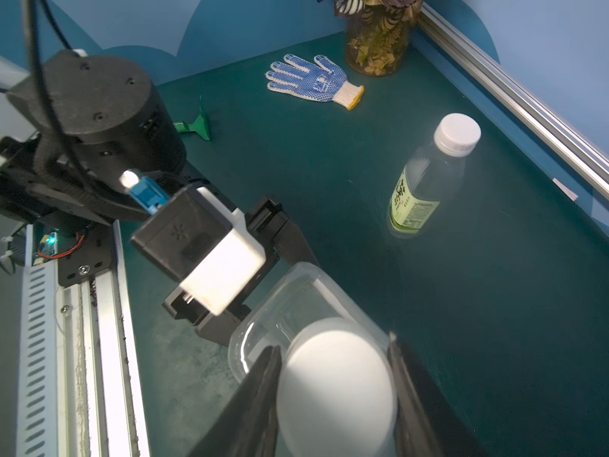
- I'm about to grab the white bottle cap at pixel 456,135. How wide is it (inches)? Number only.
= 1.5
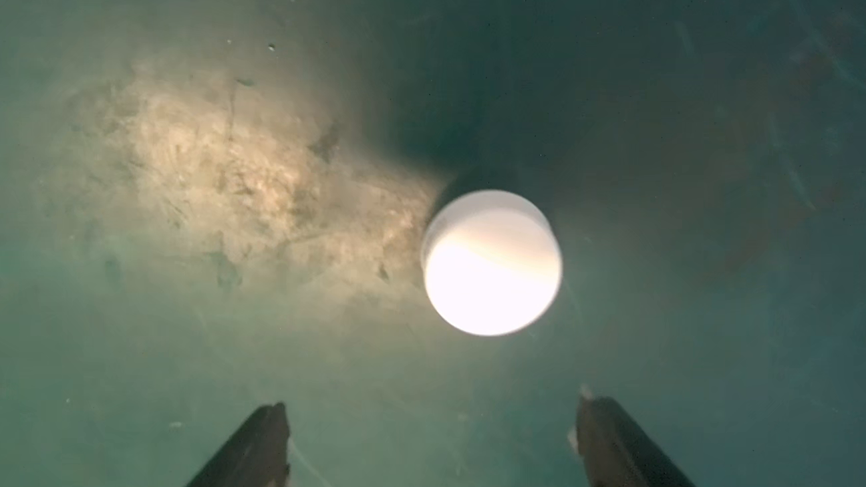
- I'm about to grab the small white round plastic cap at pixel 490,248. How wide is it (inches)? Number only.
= 1.5
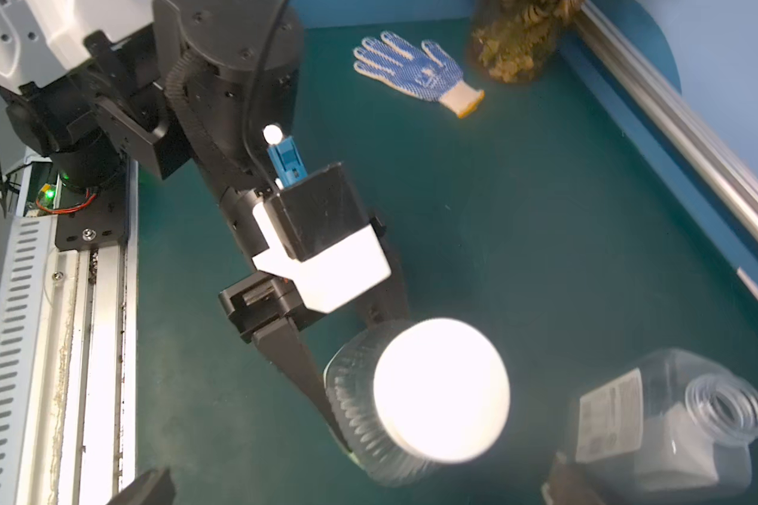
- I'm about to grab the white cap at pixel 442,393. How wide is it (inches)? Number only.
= 1.5
